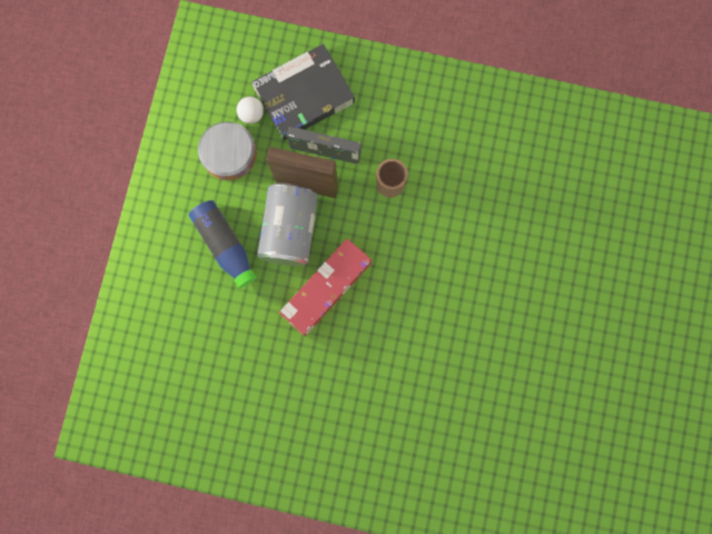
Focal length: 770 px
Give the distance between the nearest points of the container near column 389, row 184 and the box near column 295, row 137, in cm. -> 3.5
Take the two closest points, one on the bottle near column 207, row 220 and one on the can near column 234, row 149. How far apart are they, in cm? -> 3.8
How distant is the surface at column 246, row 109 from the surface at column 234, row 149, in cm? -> 6.4
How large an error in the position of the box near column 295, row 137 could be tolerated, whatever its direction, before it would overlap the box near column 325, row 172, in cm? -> 4.1
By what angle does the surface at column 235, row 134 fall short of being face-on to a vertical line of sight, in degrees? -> 0
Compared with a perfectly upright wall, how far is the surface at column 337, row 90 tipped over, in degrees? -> 90
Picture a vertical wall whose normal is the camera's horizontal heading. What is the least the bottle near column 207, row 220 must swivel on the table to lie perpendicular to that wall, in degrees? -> 30
